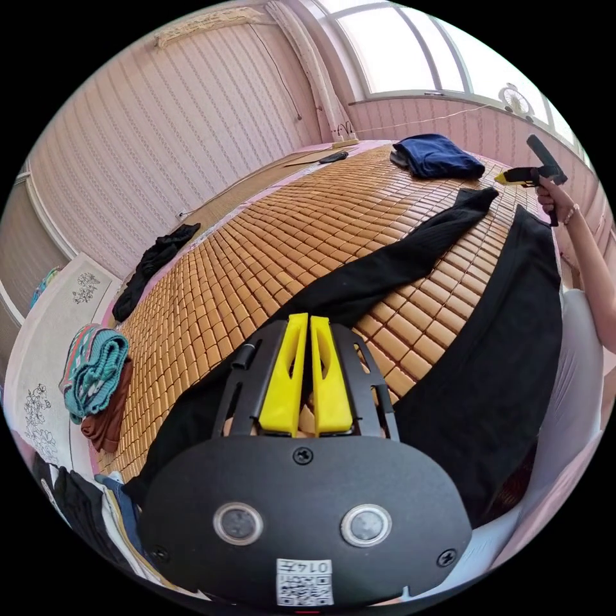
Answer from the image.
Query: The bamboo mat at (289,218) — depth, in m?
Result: 0.577m
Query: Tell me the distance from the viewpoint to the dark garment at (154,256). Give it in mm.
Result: 891mm
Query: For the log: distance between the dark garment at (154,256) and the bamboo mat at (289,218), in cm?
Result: 101.5cm
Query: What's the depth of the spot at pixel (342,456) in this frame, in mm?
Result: 46mm
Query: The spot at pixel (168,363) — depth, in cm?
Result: 38.2cm
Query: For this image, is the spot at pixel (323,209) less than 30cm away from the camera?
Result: No
